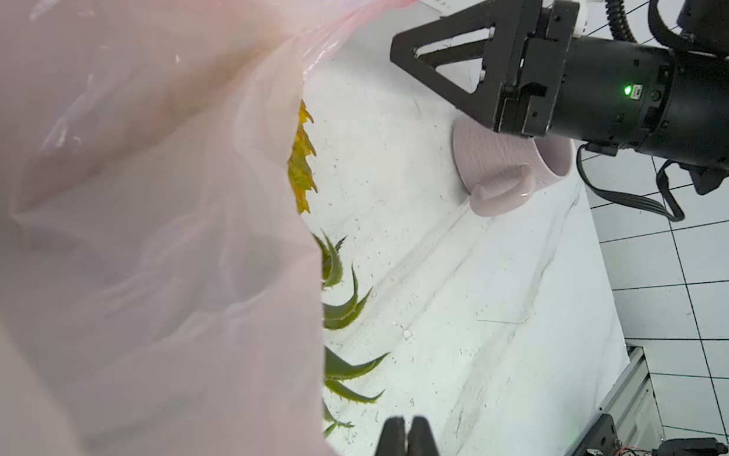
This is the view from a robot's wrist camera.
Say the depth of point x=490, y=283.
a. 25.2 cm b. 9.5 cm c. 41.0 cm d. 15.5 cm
c.
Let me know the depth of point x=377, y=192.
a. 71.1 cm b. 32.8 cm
b.
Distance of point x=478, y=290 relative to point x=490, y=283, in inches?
1.0 in
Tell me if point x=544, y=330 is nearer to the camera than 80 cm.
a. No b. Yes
b.
